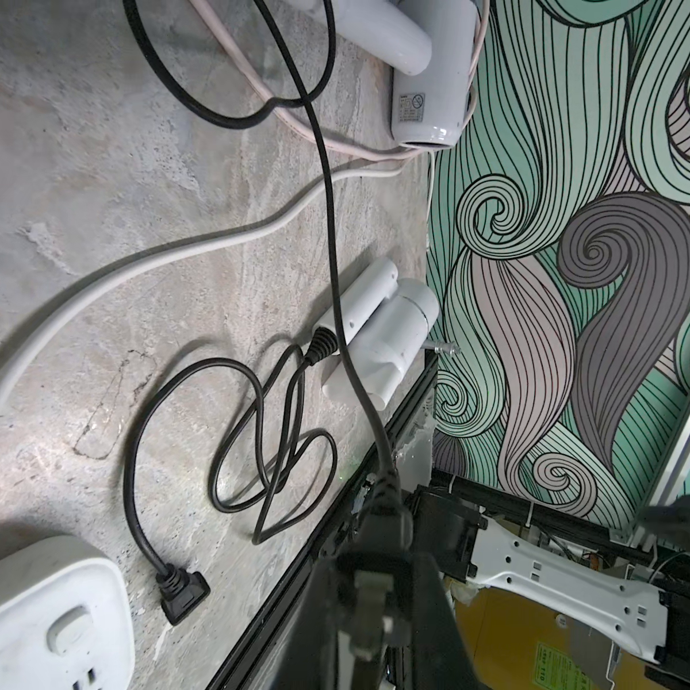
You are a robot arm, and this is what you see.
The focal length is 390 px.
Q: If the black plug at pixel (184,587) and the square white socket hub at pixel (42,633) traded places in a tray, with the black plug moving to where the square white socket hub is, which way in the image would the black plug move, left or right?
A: left
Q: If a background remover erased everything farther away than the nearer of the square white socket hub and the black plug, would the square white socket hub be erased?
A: no
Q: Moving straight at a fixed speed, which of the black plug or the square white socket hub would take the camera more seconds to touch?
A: the black plug
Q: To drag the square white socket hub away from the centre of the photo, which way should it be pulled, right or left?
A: left
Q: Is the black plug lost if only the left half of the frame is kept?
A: no
